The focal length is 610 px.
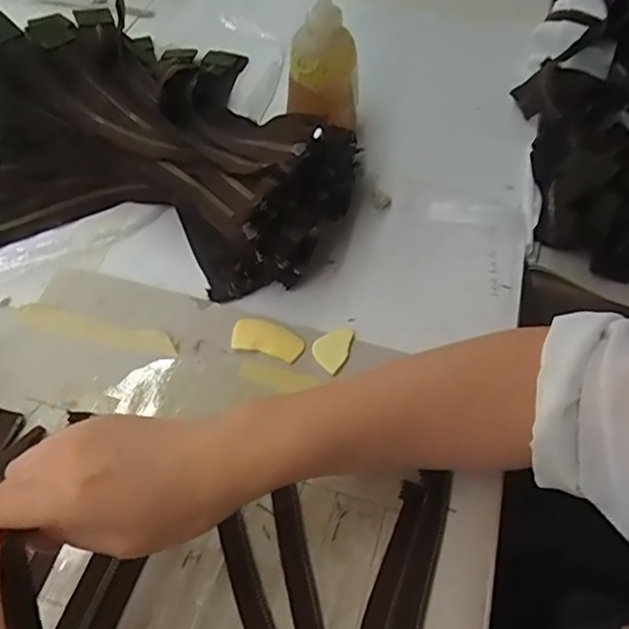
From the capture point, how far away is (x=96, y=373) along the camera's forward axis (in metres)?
0.443

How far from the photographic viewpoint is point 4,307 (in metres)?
0.471

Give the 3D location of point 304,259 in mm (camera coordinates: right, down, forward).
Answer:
(-8, -43, 477)

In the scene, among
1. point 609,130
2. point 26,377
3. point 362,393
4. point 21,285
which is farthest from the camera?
point 609,130

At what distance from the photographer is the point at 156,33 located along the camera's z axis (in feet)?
2.238

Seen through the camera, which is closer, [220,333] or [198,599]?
[198,599]

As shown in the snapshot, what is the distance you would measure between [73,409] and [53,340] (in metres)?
0.060

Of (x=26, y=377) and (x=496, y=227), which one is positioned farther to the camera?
(x=496, y=227)

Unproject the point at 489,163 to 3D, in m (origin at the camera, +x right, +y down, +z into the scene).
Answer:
(0.161, -0.139, 0.565)

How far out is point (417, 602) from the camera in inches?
14.38

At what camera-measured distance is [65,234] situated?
1.672 feet

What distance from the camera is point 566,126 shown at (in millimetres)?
562

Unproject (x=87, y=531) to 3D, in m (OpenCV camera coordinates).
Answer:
(-0.108, 0.103, 0.293)

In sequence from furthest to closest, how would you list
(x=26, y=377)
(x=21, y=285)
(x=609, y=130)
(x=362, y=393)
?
(x=609, y=130) > (x=21, y=285) > (x=26, y=377) > (x=362, y=393)

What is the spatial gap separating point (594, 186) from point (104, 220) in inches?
15.88

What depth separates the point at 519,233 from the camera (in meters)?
0.503

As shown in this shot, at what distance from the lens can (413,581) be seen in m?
0.371

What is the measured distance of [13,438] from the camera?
415mm

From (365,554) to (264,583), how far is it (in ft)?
0.209

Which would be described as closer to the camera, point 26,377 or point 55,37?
point 26,377

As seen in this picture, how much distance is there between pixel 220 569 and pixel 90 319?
20.8 cm

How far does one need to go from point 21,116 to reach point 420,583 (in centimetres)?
48.0

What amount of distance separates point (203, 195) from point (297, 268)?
0.302 feet
